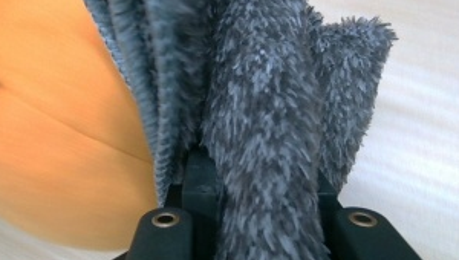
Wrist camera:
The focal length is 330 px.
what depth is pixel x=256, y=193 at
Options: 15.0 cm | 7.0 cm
7.0 cm

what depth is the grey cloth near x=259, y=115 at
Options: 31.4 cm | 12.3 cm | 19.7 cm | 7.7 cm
7.7 cm

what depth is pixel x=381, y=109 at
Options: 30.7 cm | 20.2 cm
20.2 cm

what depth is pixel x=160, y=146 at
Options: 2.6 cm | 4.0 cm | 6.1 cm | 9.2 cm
9.2 cm

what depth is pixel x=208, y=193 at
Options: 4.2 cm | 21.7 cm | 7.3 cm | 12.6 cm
7.3 cm

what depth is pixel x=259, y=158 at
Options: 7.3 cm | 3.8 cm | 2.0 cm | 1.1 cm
7.3 cm

